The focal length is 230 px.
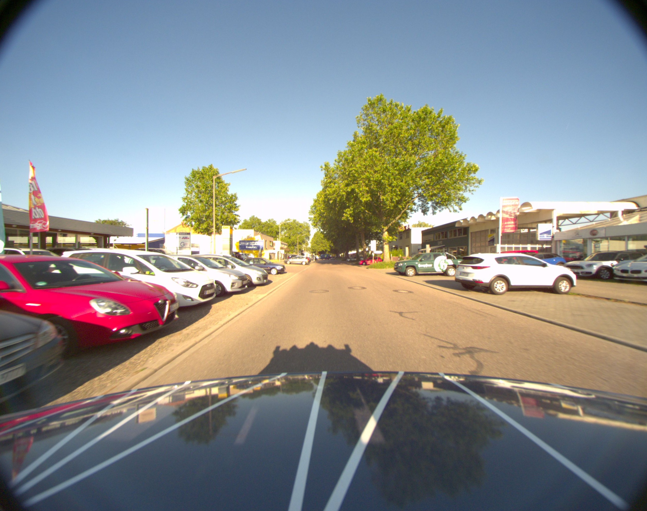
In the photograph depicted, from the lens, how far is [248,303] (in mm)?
8026

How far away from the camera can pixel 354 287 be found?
11.8 m

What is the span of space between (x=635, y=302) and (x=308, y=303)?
37.7 ft

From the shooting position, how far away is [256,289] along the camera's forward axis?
1090 cm

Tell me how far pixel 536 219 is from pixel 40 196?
34.1m

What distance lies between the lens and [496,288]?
8.83m

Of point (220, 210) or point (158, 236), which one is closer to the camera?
point (220, 210)

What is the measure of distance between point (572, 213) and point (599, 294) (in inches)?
659

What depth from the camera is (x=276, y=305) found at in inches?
307

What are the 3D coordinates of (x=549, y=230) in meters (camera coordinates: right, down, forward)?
(19.22, -2.38, 19.40)

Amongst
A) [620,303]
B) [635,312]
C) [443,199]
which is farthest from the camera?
[443,199]

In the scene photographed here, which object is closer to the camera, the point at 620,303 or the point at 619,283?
the point at 620,303

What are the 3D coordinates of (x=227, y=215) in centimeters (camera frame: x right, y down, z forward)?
(-1441, -632, 3359)

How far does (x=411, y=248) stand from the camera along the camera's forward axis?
5283cm

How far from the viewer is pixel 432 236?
4202 centimetres

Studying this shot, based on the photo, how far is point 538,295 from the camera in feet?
32.6

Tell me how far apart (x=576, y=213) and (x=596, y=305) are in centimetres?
1933

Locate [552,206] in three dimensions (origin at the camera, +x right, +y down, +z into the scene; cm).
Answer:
(1954, -441, 1950)

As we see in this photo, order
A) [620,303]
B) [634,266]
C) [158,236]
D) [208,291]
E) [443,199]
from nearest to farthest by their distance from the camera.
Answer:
[208,291]
[620,303]
[634,266]
[443,199]
[158,236]

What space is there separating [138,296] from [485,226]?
3357 centimetres

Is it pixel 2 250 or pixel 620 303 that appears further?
pixel 2 250

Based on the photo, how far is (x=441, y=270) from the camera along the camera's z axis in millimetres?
16965

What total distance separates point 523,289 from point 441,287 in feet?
12.7
